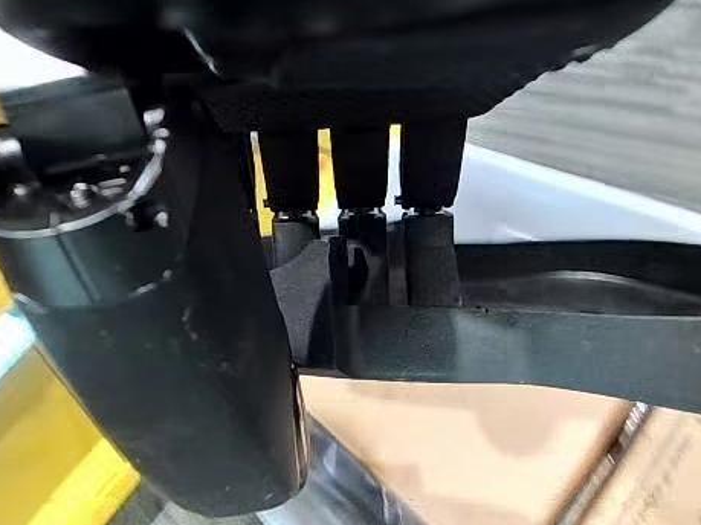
Comparing how far the spot at pixel (214, 180) and the spot at pixel (536, 452) are from the camera, the nearer is the spot at pixel (214, 180).
Measured from the camera, the closer of the spot at pixel (165, 377) and the spot at pixel (321, 261) is the spot at pixel (165, 377).
Seen from the camera, the spot at pixel (403, 460) lies at a depth of 46.4 centimeters.
The depth of the spot at pixel (420, 512) is 43.3 centimeters.
